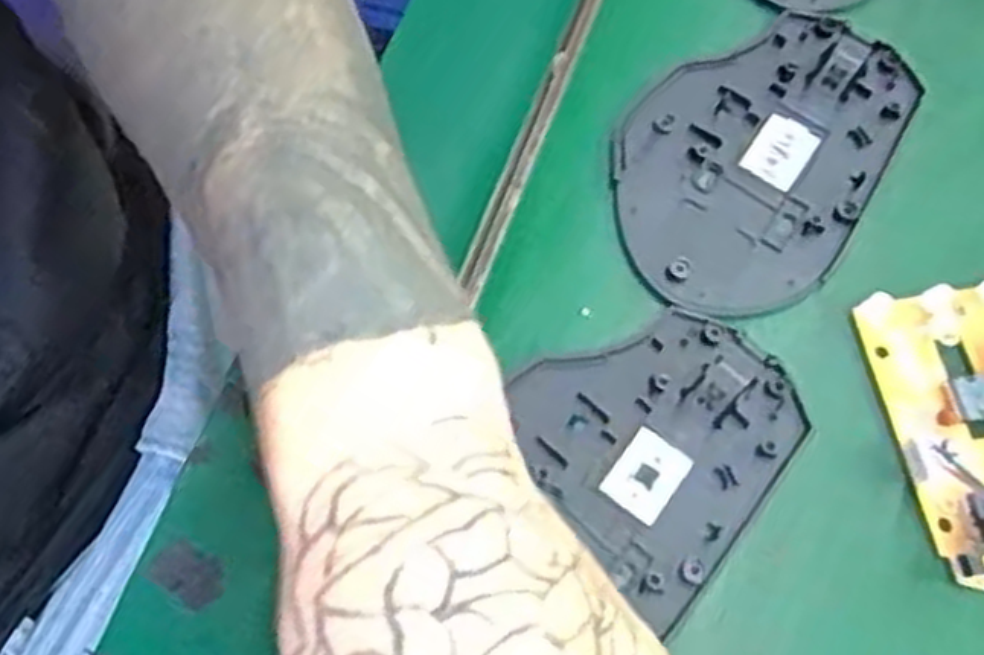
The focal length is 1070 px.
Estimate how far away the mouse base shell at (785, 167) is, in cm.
32.5
